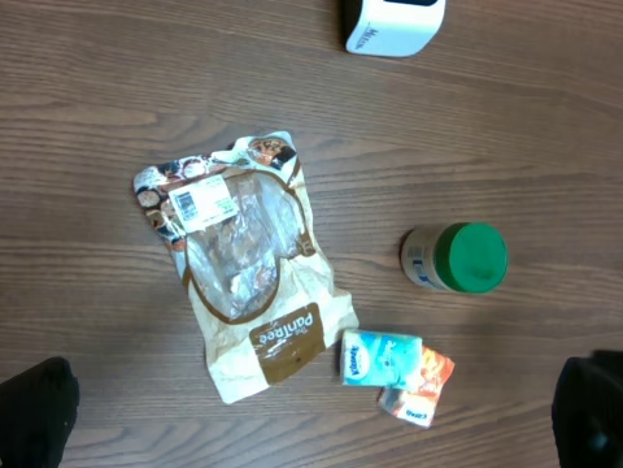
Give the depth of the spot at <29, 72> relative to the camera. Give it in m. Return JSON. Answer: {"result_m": 0.348}
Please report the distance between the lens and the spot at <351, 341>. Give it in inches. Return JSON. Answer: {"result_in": 16.1}
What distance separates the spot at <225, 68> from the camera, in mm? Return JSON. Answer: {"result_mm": 404}
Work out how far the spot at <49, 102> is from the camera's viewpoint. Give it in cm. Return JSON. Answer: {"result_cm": 35.2}
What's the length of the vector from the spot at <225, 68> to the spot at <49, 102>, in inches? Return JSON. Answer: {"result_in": 6.3}
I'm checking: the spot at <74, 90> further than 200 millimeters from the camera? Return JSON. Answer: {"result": true}
